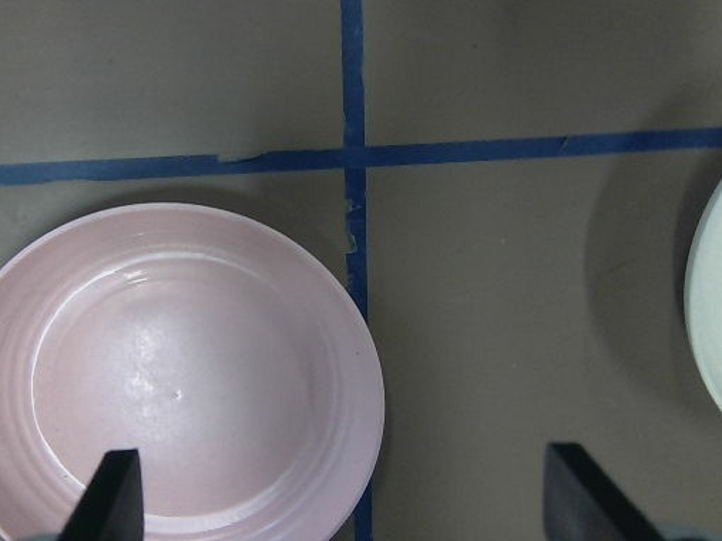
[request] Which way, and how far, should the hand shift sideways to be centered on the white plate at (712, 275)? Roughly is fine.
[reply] 20 centimeters to the right.
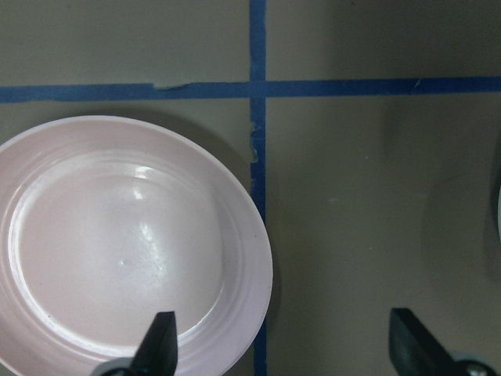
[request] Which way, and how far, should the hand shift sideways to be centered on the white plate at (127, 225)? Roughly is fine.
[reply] 10 centimeters to the left.
